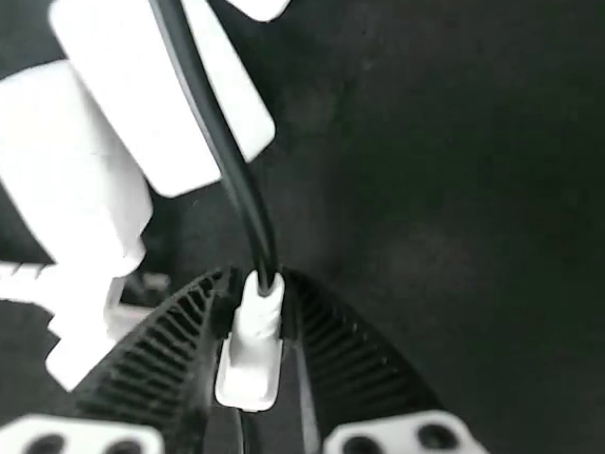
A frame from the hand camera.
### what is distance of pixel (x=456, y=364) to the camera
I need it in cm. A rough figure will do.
approx. 18 centimetres

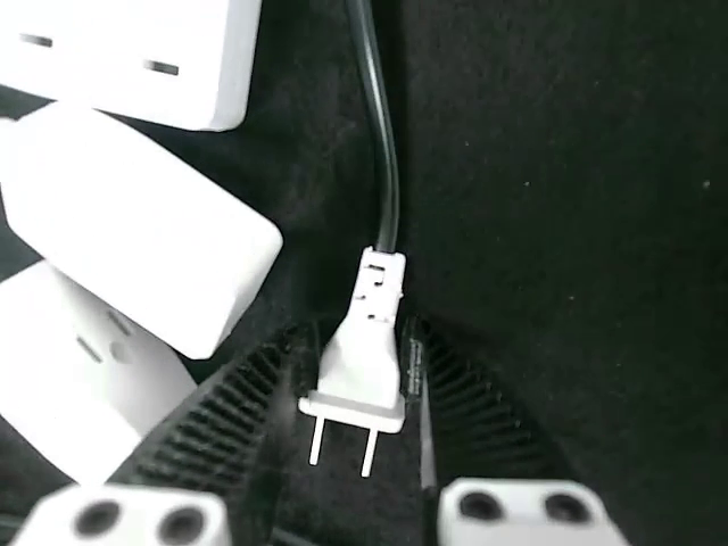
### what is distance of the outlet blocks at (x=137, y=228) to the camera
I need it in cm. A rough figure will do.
approx. 9 centimetres

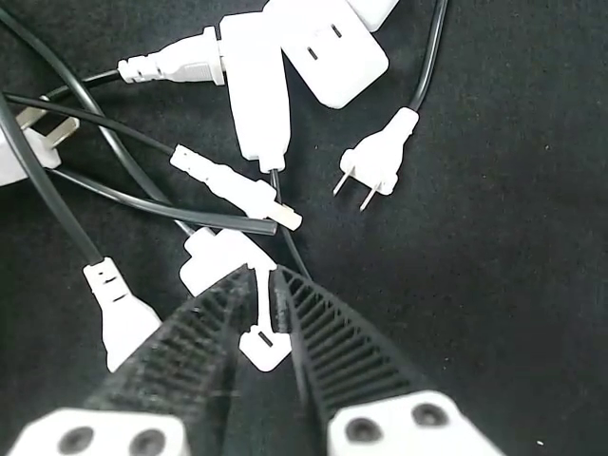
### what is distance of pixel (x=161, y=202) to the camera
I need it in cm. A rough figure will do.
approx. 16 centimetres

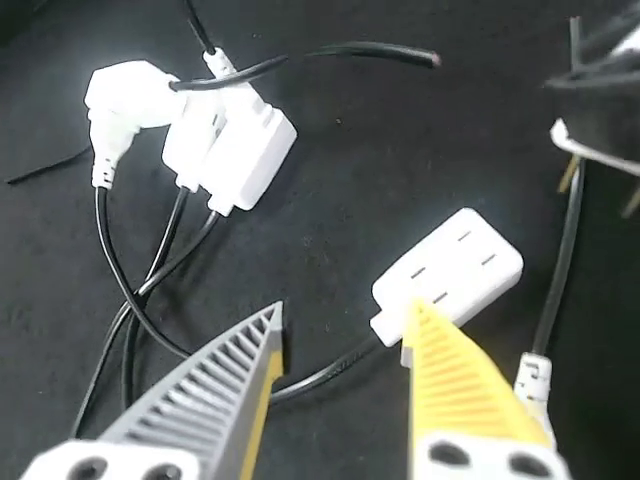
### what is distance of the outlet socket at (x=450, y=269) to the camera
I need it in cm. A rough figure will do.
approx. 17 centimetres

